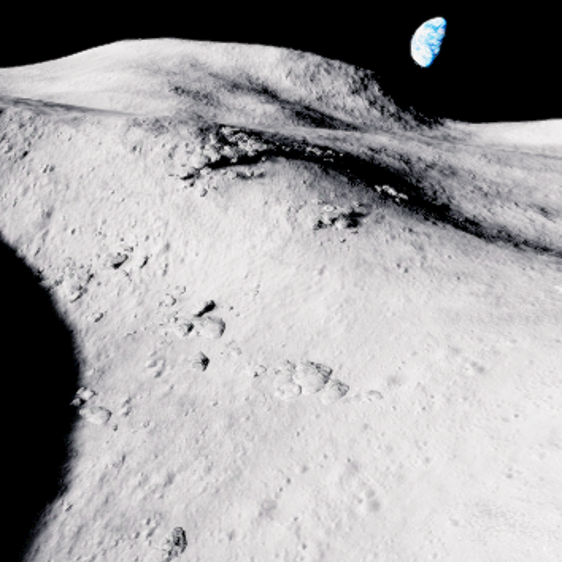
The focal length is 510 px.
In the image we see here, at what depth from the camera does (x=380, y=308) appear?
2920cm

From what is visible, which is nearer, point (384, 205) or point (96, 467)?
point (96, 467)

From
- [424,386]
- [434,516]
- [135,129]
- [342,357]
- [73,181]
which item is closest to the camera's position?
[434,516]

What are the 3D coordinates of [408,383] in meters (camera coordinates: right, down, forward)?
(5.78, 4.59, 22.11)

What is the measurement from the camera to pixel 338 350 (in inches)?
1049

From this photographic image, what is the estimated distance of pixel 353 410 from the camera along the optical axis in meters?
21.7

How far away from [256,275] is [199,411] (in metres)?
12.6

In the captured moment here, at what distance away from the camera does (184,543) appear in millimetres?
17049

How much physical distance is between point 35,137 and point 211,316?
27.4 m

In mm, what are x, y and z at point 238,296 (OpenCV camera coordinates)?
(-2575, 1015, 34046)

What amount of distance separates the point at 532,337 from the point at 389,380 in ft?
22.3

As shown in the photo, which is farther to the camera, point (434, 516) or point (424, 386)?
point (424, 386)

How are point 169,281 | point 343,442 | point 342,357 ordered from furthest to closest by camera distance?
point 169,281 > point 342,357 > point 343,442

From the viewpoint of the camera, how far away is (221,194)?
43.4 meters

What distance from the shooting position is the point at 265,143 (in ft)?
165

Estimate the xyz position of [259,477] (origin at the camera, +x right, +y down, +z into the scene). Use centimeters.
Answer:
(-72, 745, 1946)

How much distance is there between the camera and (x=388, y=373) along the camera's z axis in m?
23.5

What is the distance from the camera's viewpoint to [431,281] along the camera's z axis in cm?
3108

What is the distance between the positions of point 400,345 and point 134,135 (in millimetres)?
34782

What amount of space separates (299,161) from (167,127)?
1342 cm

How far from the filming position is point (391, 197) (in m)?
47.8

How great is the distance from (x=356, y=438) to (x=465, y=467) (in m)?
5.00

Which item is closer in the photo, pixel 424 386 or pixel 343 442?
pixel 343 442
